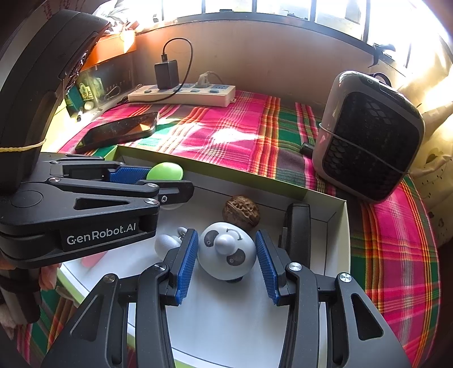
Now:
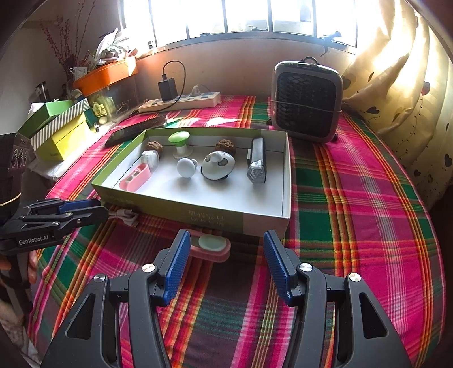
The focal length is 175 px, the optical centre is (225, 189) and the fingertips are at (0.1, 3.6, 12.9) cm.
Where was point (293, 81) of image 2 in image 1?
[369, 112]
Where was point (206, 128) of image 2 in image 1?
[212, 162]
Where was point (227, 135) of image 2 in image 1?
[247, 184]
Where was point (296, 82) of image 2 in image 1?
[372, 115]
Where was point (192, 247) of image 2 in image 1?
out of view
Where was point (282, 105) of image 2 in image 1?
[341, 143]
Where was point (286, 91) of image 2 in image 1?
[352, 122]
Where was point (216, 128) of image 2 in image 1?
[229, 168]
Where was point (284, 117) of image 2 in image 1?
[337, 160]
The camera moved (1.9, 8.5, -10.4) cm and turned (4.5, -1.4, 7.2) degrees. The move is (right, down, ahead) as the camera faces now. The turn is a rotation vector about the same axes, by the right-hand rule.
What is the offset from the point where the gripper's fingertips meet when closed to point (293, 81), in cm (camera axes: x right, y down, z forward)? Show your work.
Match in image 1: (369, 112)
Lens distortion: too large to triangulate
Depth ~ 21.1 cm
Right of the camera ~ 10.3 cm
Down from the camera ~ -16.2 cm
Offset = (right, down, depth) - fingertips = (10.3, -16.2, 21.1) - (0.1, 3.6, 12.9) = (10.2, -19.8, 8.2) cm
Is that point where the fingertips would close? no
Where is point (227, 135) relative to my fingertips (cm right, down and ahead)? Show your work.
Match in image 1: (247, 184)
Lens distortion: small
Without the rotation = (247, 184) rotated by (-4.5, 1.4, -7.2) degrees = (251, 195)
Shift in y = 195 - 135 = 60 px
Pixels from centre = 195 - 189 = 6 px
Depth = (focal length * move down - pixels from centre * move ahead) / shift = (175 * 8.5 - 6 * (-10.4)) / 60 = (1487.5 - (-62.4)) / 60 = 1549.9 / 60 = 25.8 cm
Right of the camera ~ 0.4 cm
Down from the camera ~ -8.4 cm
Offset = (right, down, depth) - fingertips = (0.4, -8.4, 25.8) - (0.1, 3.6, 12.9) = (0.3, -12.0, 12.9) cm
Is that point where the fingertips would close? no
